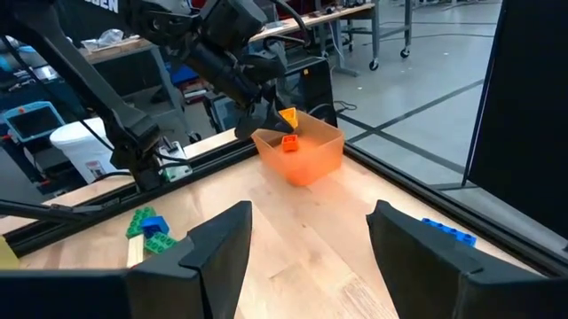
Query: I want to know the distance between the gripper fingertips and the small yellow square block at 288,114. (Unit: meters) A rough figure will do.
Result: It measures 0.43 m.
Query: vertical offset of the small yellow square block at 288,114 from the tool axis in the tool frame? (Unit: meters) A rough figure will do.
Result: Move 0.05 m down.
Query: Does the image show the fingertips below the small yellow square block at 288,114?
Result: Yes.
